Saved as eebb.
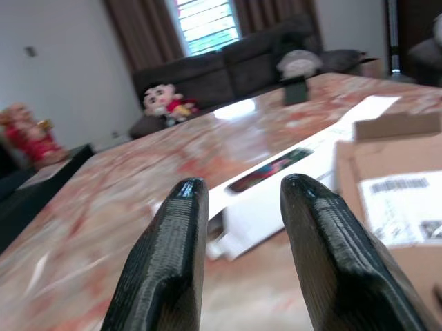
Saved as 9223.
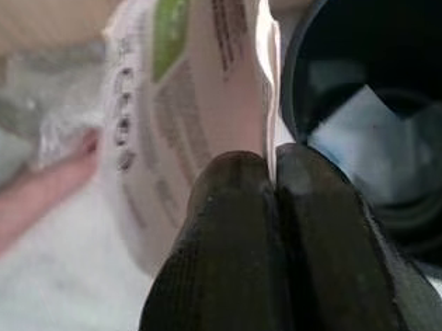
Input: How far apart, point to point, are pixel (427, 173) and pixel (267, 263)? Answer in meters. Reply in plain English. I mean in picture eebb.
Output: Close to 0.201 metres.
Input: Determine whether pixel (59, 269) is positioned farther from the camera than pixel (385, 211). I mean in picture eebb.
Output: yes
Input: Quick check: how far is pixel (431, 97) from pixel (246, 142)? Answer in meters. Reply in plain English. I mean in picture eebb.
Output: Estimated: 0.365 metres.
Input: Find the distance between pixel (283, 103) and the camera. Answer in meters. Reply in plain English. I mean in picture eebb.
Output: Looks like 0.819 metres.
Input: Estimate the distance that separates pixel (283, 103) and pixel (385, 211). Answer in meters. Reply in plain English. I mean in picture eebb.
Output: Looks like 0.583 metres.
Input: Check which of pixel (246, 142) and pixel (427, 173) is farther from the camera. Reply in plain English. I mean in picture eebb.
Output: Pixel (246, 142) is more distant.
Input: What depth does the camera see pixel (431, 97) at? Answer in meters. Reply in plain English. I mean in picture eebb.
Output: I'd say 0.536 metres.
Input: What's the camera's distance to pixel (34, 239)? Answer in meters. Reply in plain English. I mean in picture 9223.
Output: Approximately 0.751 metres.
